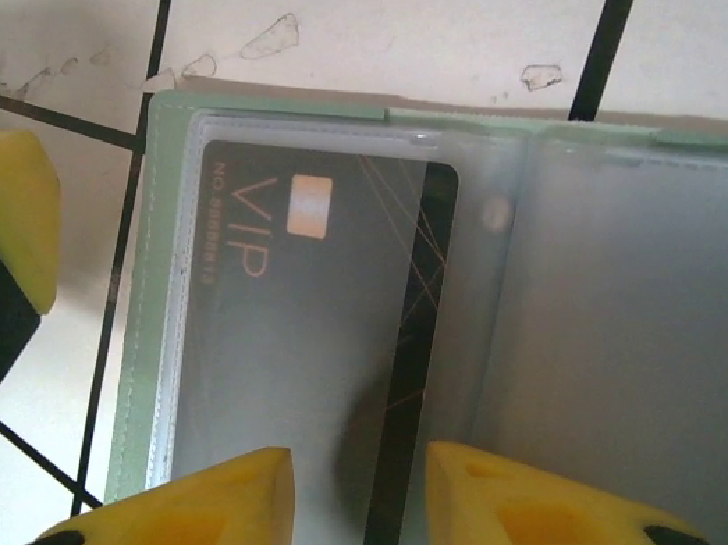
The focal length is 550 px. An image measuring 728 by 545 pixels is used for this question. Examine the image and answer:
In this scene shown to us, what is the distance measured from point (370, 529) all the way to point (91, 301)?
9.6 cm

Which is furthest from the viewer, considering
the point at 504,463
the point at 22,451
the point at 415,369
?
the point at 22,451

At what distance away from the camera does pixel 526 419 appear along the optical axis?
9.3cm

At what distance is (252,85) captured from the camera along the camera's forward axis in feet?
0.387

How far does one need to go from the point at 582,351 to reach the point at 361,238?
4.3 cm

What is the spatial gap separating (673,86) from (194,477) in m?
0.090

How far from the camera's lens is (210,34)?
0.123 meters

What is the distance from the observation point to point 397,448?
0.103 m

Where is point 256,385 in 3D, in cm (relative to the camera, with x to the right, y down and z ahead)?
(-2.3, 2.4, 11.8)

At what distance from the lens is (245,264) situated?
118 millimetres

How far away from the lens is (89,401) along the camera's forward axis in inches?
5.92

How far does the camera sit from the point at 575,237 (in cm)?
8.8

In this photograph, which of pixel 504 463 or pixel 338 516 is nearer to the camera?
pixel 504 463

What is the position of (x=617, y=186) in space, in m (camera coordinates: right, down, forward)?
(0.039, -0.013, 0.085)

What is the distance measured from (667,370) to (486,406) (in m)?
0.029

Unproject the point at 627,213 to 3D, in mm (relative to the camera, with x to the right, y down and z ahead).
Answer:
(40, -9, 85)

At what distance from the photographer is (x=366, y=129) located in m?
0.103

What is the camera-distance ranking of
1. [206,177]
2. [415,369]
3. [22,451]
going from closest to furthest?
[415,369] → [206,177] → [22,451]

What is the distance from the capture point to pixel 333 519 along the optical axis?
110 mm

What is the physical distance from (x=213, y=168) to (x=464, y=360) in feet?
0.225

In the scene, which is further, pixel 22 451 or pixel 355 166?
pixel 22 451

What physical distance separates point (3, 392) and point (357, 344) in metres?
0.134

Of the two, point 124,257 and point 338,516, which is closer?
point 338,516
